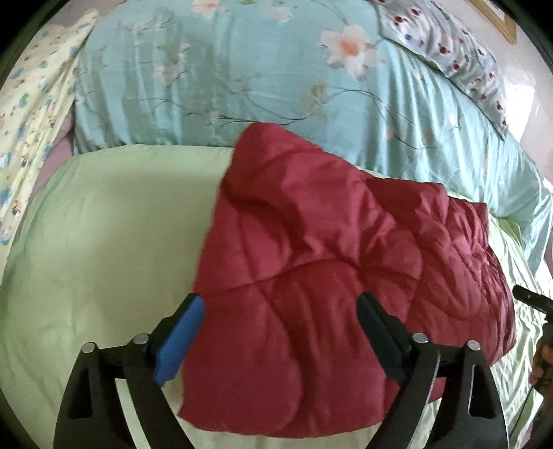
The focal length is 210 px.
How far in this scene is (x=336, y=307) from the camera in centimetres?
16.0

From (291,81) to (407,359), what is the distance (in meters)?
0.296

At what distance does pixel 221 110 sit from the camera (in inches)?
10.02

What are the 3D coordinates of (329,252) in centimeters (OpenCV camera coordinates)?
(4.6, 1.7, 19.7)

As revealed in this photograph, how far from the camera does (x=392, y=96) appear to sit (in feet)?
0.778

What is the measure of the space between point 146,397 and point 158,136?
0.348 meters

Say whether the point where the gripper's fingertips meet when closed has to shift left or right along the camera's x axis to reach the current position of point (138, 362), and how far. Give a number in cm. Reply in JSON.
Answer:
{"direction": "left", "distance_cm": 4.9}

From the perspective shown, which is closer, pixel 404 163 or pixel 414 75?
pixel 414 75

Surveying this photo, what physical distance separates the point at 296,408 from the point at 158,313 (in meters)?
0.132

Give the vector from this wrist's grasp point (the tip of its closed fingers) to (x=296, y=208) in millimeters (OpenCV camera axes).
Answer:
(15, -59, 65)

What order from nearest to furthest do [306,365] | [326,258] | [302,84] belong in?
[306,365] → [326,258] → [302,84]

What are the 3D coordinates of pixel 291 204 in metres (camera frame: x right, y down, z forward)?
(0.011, -0.028, 0.197)

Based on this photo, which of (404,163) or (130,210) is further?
(404,163)

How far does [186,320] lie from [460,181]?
528mm

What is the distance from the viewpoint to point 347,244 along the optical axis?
198mm

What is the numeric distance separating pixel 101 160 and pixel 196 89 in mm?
200

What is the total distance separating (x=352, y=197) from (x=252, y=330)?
15.9cm

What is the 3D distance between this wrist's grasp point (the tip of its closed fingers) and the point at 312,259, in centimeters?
6.5

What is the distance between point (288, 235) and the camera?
19.5cm

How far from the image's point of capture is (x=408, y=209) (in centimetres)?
23.2

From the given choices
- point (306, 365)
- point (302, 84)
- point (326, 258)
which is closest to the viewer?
point (306, 365)

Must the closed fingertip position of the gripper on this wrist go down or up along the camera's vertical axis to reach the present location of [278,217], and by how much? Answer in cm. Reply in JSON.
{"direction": "up", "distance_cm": 5.1}

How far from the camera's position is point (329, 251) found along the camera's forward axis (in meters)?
0.197

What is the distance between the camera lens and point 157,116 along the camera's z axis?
25.1 cm

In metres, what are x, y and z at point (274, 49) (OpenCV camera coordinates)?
(-0.006, -0.229, 0.193)

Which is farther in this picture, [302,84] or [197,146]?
[197,146]

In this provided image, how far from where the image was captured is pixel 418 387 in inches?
1.72
